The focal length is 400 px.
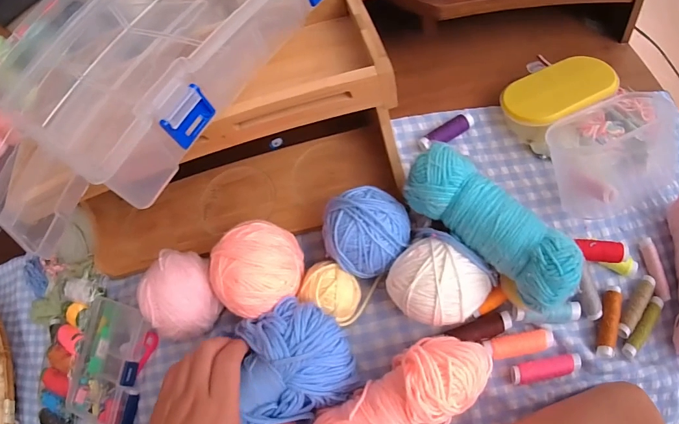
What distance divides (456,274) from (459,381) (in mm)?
74

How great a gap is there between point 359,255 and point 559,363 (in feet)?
0.615

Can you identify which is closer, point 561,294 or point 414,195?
point 561,294

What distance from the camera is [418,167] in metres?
0.282

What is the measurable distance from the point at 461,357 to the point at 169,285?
0.750 feet

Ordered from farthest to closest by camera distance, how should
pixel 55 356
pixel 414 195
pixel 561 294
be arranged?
pixel 55 356
pixel 414 195
pixel 561 294

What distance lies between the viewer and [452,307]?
27.2 centimetres

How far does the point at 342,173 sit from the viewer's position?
0.378 metres

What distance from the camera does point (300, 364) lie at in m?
0.271

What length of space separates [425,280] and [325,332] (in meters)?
0.081

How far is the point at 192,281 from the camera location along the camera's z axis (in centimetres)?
30.2

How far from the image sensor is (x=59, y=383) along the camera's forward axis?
31.2 centimetres

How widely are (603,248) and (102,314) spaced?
18.79 inches

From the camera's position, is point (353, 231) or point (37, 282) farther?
point (37, 282)

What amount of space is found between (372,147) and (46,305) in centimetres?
40.4

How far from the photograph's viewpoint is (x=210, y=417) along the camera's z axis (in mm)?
227

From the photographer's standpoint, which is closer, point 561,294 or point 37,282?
point 561,294

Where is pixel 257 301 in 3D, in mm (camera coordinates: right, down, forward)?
(-60, 66, 288)

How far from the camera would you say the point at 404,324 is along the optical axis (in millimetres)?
325

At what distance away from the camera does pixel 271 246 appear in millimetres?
297

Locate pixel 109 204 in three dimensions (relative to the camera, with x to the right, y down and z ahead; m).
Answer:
(-0.253, -0.014, 0.391)

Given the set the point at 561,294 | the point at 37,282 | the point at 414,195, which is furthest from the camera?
the point at 37,282

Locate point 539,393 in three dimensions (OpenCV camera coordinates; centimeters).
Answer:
(16.7, 13.8, 26.8)
